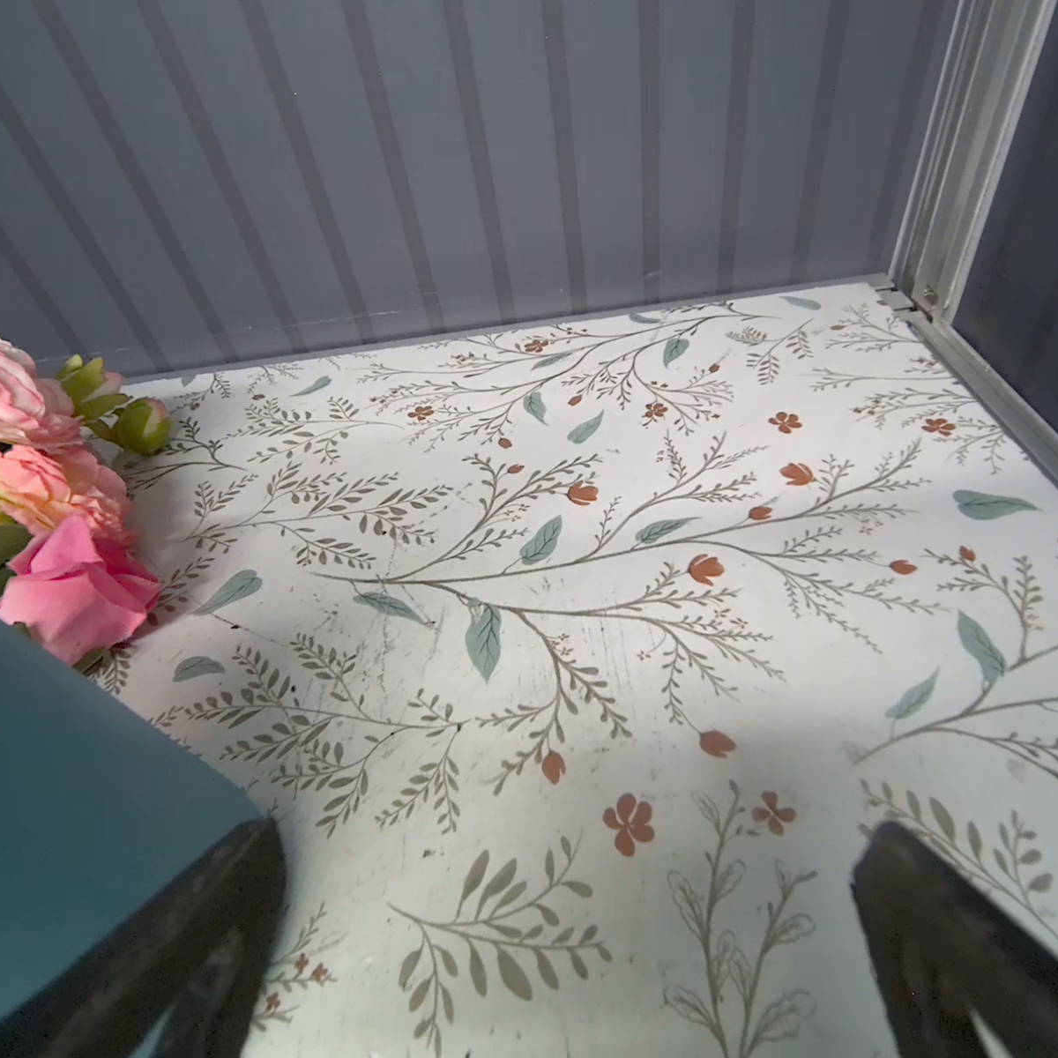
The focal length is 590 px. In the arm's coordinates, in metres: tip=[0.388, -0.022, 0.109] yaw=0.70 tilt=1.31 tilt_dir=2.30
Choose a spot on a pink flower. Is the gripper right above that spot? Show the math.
Pink flower: at (82, 592)
Where the gripper would land: (610, 1012)
Offset right in the picture ≈ -0.200 m
Offset up in the picture ≈ 0.116 m
Picture right, in the arm's axes = (cos(yaw), sin(yaw)) = (cos(0.70), sin(0.70)) = (0.765, 0.644)
Picture up, in the arm's axes = (-sin(yaw), cos(yaw)) = (-0.644, 0.765)
Move = offset right * picture right + offset up * picture up = -0.200 * (0.765, 0.644) + 0.116 * (-0.644, 0.765) = (-0.228, -0.040) m
New position = tip + move = (0.388, -0.022) + (-0.228, -0.040) = (0.160, -0.062) m
Length of the move = sqrt((-0.228)^2 + (-0.040)^2) = 0.231 m
Lined up (within 0.02 m)? 0.231 >= 0.02, so no
